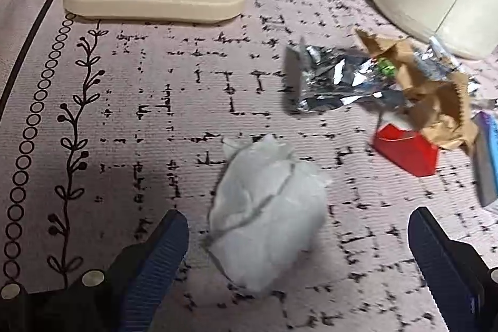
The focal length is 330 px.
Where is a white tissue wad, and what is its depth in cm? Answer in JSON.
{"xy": [267, 213], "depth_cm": 16.9}
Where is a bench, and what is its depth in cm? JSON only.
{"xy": [170, 115], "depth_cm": 19.9}
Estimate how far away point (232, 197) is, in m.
0.17
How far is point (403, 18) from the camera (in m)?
0.36
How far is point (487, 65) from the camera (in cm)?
41.2
